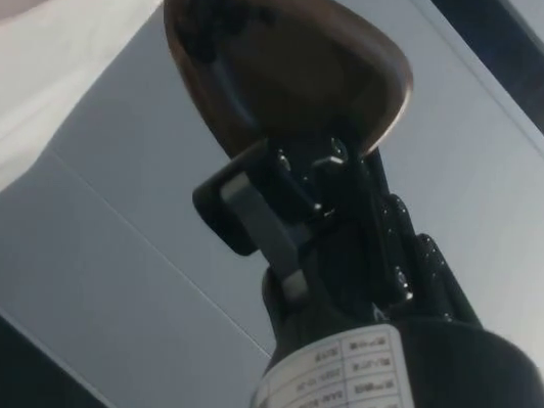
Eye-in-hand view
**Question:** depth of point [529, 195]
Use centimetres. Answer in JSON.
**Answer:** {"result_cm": 123.1}

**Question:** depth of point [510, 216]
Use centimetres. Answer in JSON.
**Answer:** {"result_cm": 124.7}

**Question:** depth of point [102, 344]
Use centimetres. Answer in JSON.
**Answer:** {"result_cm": 144.6}

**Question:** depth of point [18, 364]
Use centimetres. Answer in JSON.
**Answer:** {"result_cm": 141.3}

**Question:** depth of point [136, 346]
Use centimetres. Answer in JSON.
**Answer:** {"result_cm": 144.5}

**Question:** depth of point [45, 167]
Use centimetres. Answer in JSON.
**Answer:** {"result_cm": 135.8}

